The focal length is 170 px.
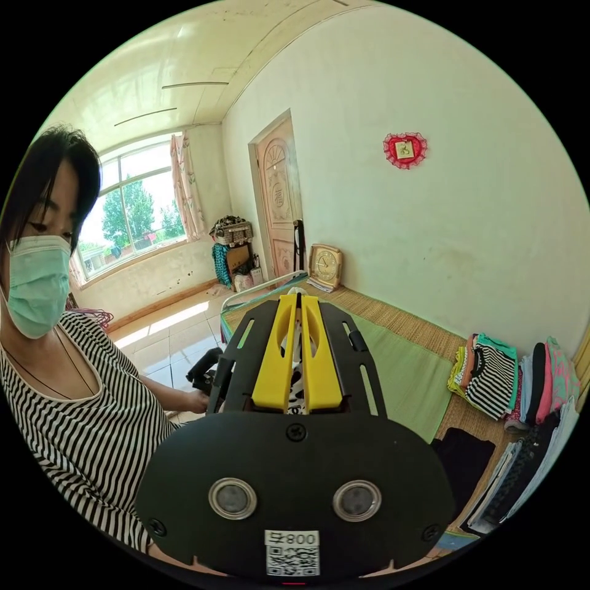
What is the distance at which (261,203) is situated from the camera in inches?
87.16

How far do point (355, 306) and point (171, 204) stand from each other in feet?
10.671

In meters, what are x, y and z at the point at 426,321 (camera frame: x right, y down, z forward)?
(0.913, 0.146, 0.993)

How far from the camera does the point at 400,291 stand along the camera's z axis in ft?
3.615

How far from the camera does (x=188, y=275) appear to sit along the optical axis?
2.793 meters

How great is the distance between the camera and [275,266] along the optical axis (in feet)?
8.539

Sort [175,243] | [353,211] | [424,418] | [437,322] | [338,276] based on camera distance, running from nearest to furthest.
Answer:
[424,418] < [437,322] < [353,211] < [338,276] < [175,243]

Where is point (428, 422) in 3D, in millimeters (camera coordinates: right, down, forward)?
(550, 506, 473)

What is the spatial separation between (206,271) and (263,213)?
1580 millimetres

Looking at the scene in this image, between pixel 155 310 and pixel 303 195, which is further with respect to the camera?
pixel 155 310

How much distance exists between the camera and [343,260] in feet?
4.647

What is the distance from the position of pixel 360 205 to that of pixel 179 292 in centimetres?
317.1

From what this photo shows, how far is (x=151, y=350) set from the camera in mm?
1746

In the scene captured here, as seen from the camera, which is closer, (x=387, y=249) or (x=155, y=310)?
(x=387, y=249)

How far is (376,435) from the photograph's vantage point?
0.139ft

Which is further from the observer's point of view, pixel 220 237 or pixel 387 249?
pixel 220 237

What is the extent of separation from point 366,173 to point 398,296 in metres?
0.906

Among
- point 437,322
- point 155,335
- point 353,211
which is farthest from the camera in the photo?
point 155,335

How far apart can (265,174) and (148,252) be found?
91.21 inches

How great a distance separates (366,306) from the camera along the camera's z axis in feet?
4.059

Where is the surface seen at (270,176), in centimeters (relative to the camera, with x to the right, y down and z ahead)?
(-32.8, -157.4, 185.0)

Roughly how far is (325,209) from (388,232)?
597 millimetres

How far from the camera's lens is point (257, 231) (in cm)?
243.4
